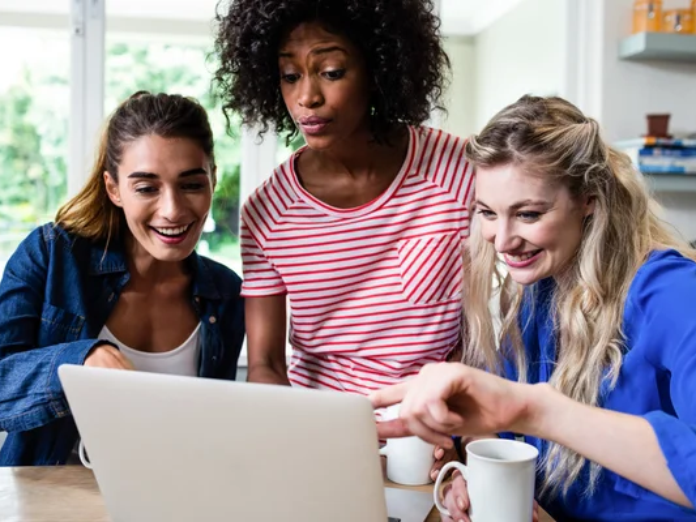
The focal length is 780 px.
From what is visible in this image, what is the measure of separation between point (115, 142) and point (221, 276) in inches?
13.9

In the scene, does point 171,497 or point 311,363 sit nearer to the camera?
point 171,497

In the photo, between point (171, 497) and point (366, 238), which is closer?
point (171, 497)

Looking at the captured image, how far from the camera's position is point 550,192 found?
1147 millimetres

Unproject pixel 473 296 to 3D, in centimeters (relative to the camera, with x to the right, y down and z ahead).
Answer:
(22, 6, 136)

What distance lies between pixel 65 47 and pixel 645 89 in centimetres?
234

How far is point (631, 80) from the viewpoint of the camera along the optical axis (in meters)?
3.22

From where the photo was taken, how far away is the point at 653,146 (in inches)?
119

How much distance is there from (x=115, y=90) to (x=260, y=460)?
2.59 meters

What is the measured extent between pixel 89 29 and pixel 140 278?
1735 millimetres

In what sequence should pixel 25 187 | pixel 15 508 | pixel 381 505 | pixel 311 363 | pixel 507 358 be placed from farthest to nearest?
pixel 25 187, pixel 311 363, pixel 507 358, pixel 15 508, pixel 381 505

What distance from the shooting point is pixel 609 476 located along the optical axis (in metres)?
1.12

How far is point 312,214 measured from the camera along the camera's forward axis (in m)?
1.49

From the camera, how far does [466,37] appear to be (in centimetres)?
475

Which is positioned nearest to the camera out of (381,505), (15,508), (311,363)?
(381,505)

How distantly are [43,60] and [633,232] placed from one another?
2.59 meters

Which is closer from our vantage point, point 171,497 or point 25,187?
point 171,497

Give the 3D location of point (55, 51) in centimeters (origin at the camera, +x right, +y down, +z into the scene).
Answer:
(-114, -82, 306)

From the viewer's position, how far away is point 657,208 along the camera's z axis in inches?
50.5

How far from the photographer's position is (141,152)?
1.46 meters

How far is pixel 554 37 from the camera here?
379cm

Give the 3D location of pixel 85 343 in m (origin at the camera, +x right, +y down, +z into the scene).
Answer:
(-0.40, 0.13, 1.19)

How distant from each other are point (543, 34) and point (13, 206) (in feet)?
8.62
